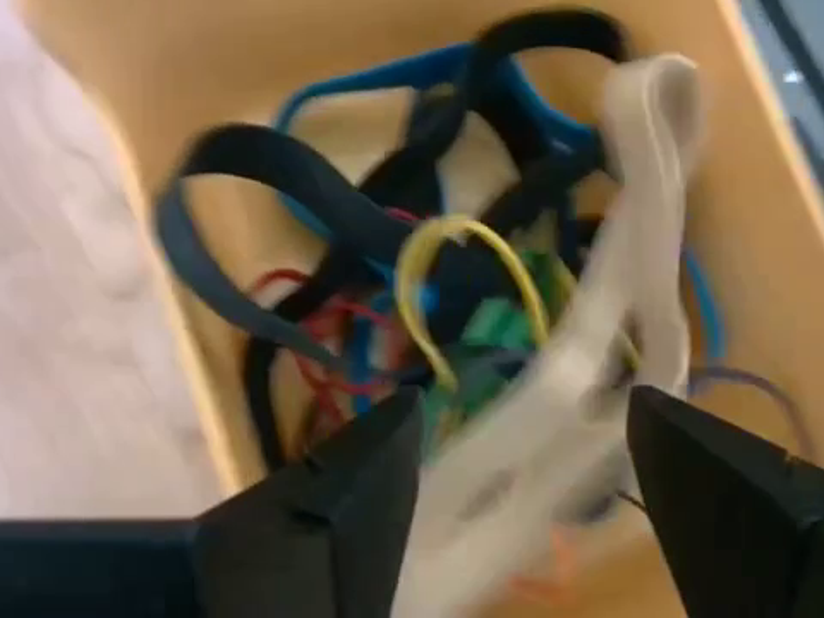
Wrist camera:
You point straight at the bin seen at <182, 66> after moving 84 mm left and 65 mm up.
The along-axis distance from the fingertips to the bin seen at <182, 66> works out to 58 mm.
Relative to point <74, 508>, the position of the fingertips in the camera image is higher.
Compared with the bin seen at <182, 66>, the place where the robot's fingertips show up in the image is lower.
